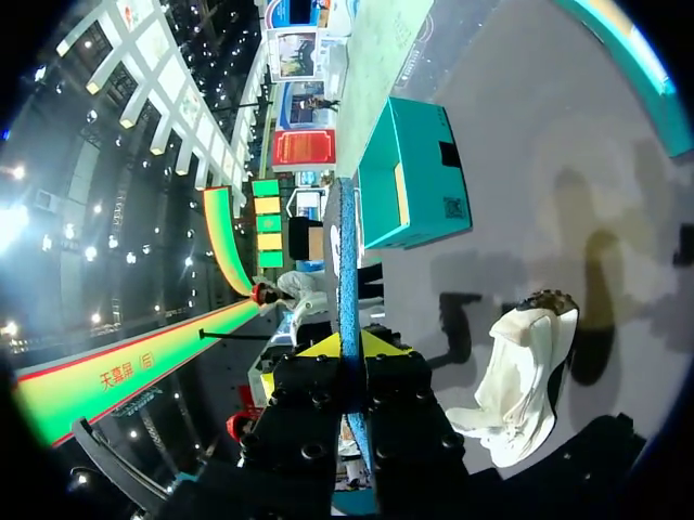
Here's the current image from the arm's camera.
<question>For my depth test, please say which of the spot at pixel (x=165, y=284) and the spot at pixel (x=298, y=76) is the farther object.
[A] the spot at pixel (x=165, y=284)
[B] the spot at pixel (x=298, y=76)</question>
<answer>[B] the spot at pixel (x=298, y=76)</answer>
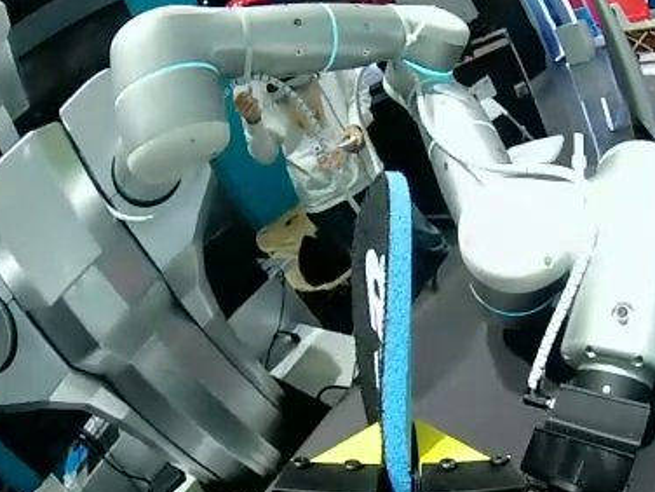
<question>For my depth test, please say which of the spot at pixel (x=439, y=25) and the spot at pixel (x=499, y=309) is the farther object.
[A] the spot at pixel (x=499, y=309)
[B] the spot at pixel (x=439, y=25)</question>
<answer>[B] the spot at pixel (x=439, y=25)</answer>
